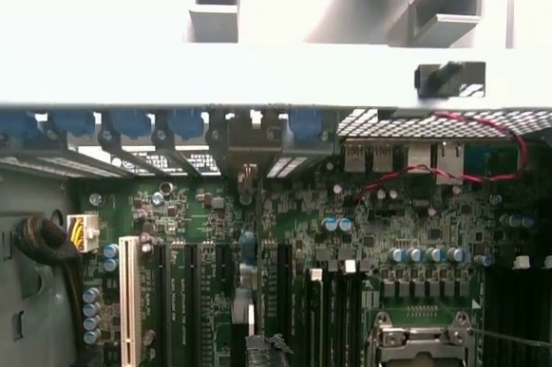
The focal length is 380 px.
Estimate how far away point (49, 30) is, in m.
0.254
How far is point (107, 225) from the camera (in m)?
0.250
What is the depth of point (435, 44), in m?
0.254
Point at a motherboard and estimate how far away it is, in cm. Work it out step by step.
Position in the image: (367, 279)
Edges: (83, 267), (483, 282)
Size in pixels = sqrt((483 - 83)^2 + (282 - 267)^2) = 400 px
Actual size: about 27.3 cm
Distance from the camera = focal length * actual size / size in pixels = 380 * 27.3 / 400 = 25.9 cm
